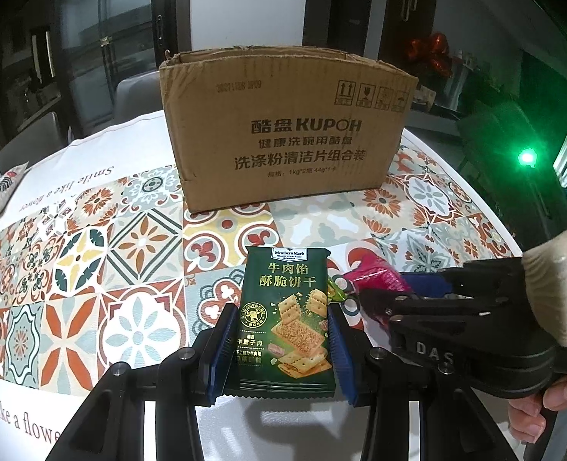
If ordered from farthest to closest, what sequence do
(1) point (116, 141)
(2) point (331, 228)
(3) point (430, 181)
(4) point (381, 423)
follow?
1. (1) point (116, 141)
2. (3) point (430, 181)
3. (2) point (331, 228)
4. (4) point (381, 423)

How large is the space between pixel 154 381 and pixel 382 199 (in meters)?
0.285

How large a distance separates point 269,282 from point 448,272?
0.422ft

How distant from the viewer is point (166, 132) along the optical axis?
384 millimetres

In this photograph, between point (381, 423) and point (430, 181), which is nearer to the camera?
point (381, 423)

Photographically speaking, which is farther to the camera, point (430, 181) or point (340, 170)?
point (430, 181)

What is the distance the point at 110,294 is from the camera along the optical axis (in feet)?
0.550

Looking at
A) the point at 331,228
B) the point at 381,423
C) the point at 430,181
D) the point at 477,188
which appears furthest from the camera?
the point at 477,188

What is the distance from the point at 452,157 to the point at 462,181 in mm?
2512

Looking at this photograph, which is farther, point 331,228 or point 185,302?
point 331,228

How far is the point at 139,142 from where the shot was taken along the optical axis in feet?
1.190

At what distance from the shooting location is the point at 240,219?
0.770 feet

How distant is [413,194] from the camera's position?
28.8 cm

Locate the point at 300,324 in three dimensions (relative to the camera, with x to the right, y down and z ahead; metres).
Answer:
(0.008, 0.045, 0.106)

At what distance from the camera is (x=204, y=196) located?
0.219 meters

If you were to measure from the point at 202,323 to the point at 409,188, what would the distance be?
0.303 meters

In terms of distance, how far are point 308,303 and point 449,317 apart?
0.229 feet

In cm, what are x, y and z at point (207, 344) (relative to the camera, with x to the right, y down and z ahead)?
(-2.9, 4.3, 7.9)

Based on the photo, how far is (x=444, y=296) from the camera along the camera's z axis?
0.135 metres

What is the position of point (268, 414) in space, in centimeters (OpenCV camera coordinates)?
(-1.0, 12.0, 12.0)

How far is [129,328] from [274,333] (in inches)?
5.27

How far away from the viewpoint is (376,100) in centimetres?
18.3

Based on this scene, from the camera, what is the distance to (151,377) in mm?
63
